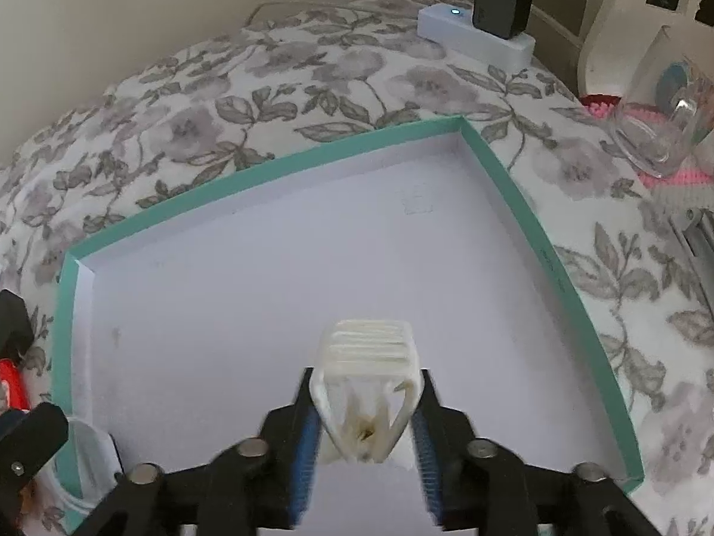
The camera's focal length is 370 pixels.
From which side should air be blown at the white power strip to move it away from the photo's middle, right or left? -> Left.
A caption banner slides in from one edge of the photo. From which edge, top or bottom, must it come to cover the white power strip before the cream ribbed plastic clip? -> Top.
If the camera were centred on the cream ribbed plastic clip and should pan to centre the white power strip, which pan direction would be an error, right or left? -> Left.
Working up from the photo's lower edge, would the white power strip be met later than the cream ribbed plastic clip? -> Yes.
